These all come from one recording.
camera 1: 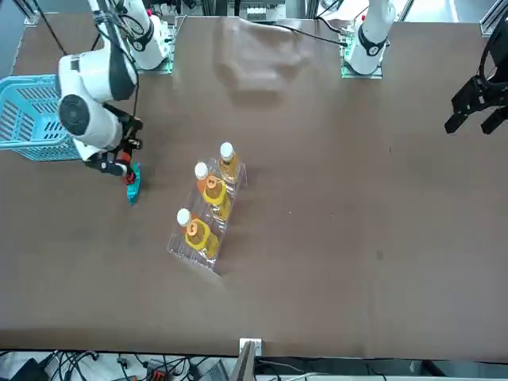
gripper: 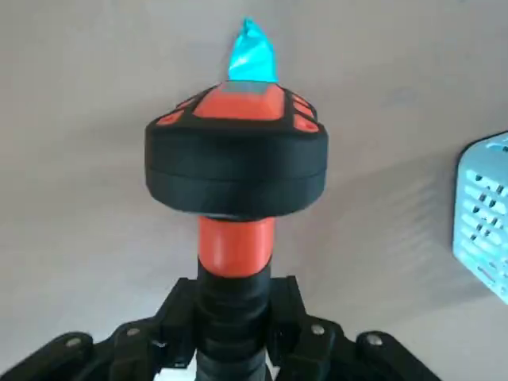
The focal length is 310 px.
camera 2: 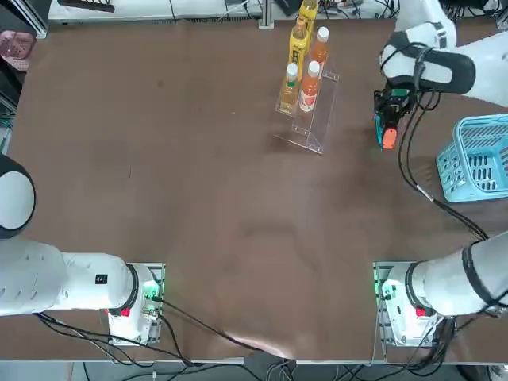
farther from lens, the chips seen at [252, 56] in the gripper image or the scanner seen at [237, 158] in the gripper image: The chips
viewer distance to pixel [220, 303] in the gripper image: 10.6 centimetres
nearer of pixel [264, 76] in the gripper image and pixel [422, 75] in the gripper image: Pixel [264, 76] in the gripper image
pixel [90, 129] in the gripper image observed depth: 26.5 centimetres
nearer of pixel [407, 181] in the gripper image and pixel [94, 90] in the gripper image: Pixel [94, 90] in the gripper image
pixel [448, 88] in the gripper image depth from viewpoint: 31.9 centimetres
